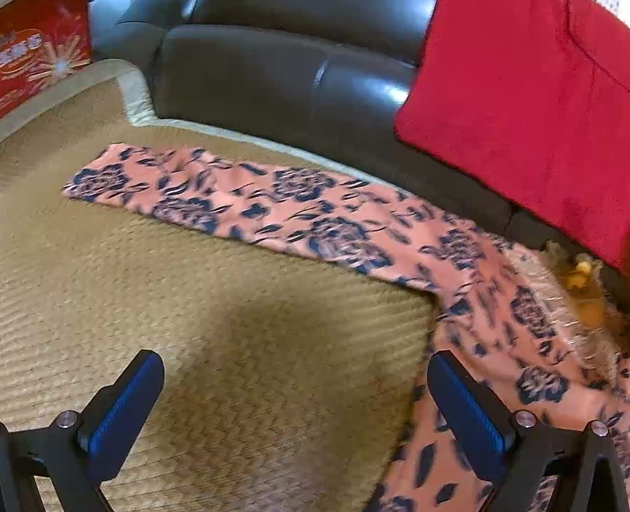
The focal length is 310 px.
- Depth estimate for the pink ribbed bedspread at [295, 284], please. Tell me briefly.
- This image doesn't seem to have a pink ribbed bedspread in it.
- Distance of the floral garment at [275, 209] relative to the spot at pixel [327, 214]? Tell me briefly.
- The distance is about 4.7 cm.
